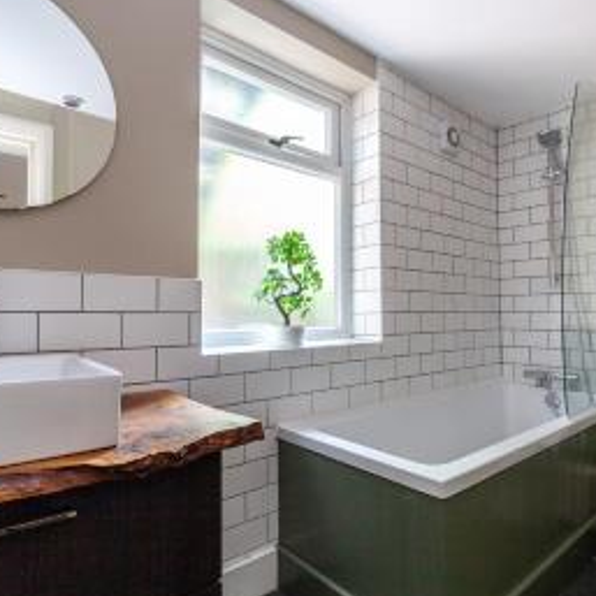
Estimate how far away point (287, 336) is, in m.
2.01
